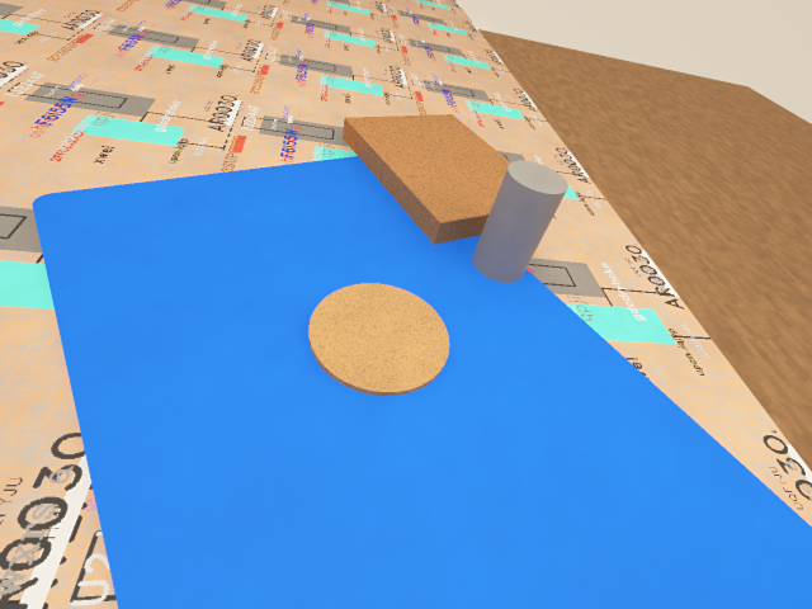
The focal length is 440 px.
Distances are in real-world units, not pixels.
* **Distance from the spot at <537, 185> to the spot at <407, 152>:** 16.5 cm
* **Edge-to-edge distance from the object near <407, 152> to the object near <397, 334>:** 6.8 cm
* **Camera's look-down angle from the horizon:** 44°
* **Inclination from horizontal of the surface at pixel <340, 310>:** 0°
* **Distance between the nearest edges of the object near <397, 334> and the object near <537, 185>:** 6.6 cm
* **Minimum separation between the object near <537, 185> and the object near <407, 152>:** 1.6 cm
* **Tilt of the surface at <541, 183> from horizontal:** 0°
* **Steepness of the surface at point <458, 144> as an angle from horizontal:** 0°
